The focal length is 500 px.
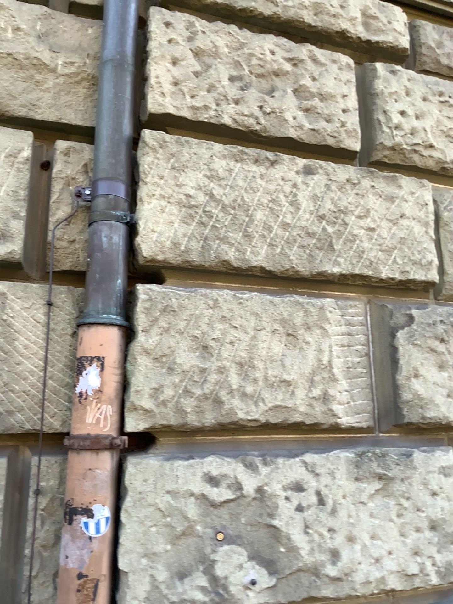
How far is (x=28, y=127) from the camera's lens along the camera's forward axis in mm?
1697

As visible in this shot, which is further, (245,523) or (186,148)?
(186,148)

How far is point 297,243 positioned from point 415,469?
859mm

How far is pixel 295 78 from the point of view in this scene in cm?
188

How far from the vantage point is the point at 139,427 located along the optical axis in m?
1.44

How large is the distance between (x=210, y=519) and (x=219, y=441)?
23 cm

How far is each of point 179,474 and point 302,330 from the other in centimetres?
60

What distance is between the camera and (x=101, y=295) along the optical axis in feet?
4.99

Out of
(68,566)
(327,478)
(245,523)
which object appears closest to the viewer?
(68,566)

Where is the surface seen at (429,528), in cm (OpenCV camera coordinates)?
(67, 76, 163)

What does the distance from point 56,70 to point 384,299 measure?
1438 mm

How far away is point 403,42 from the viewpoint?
6.98 ft

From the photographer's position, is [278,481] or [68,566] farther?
[278,481]

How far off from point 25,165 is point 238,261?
2.50ft

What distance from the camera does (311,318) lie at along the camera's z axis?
1.66m

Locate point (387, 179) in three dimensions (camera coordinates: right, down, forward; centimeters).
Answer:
(63, -45, 194)

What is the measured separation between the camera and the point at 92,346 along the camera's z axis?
1.43m

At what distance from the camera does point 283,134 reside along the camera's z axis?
1.82m

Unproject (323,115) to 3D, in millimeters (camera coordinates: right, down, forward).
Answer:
(370, -682, 1893)

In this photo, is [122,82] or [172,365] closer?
[172,365]

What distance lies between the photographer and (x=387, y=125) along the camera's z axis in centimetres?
200

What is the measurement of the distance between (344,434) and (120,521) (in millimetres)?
781

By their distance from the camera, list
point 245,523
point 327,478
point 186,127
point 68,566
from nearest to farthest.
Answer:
1. point 68,566
2. point 245,523
3. point 327,478
4. point 186,127
